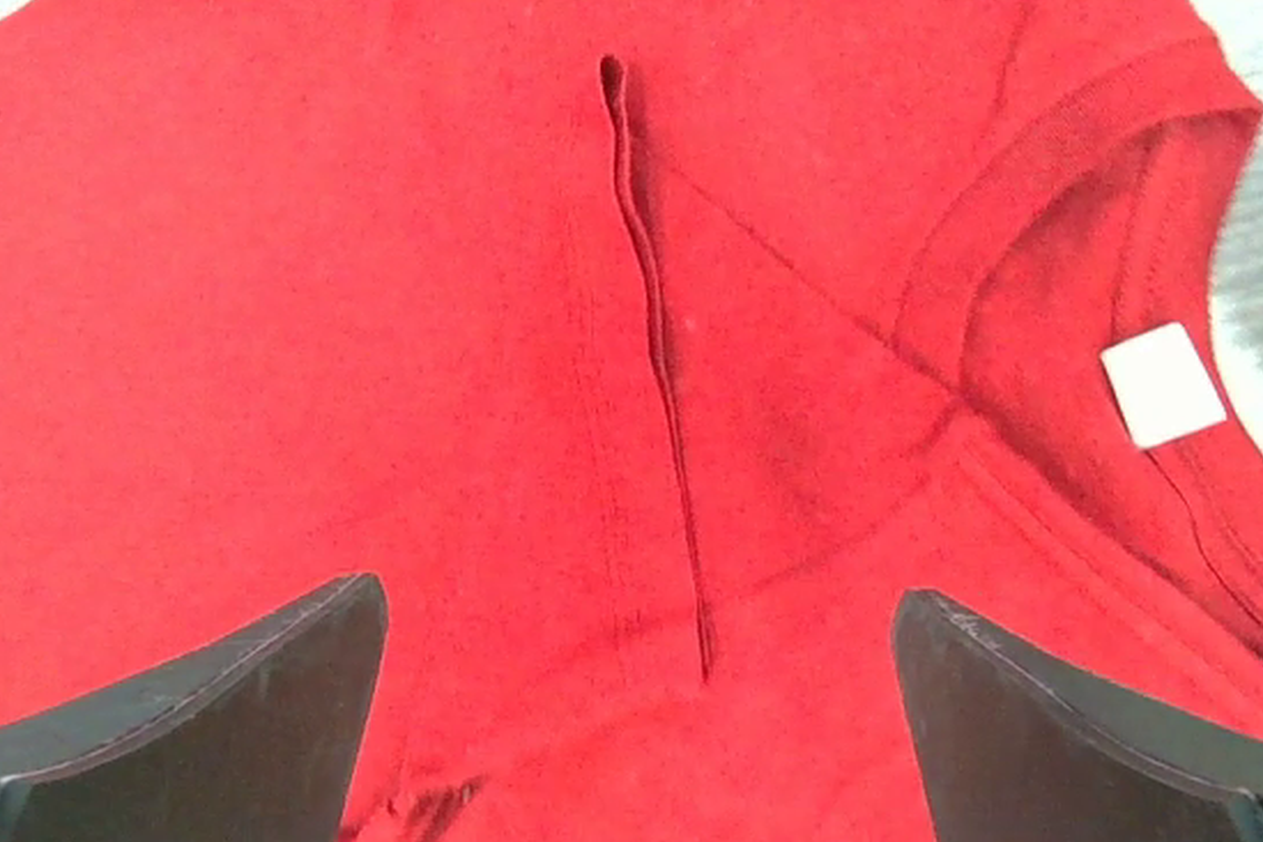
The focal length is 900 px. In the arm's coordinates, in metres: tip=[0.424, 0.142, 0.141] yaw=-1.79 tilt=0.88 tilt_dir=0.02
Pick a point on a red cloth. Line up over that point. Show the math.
Red cloth: pixel (311, 279)
Spot straight below the gripper: (750, 555)
Gap right in the picture ≈ -0.144 m
Gap up in the picture ≈ 0.086 m
Picture right, in the arm's axes = (cos(yaw), sin(yaw)) = (cos(-1.79), sin(-1.79)) = (-0.217, -0.976)
Picture up, in the arm's axes = (-sin(yaw), cos(yaw)) = (0.976, -0.217)
Move = gap right · picture right + gap up · picture up = -0.144 · (-0.217, -0.976) + 0.086 · (0.976, -0.217) = (0.115, 0.122) m
Goal = tip + move = (0.424, 0.142) + (0.115, 0.122) = (0.539, 0.264) m
Length of the move = √(0.115² + 0.122²) = 0.168 m
Lined up before moving (within 0.02 m)? 0.168 ≥ 0.02, so no
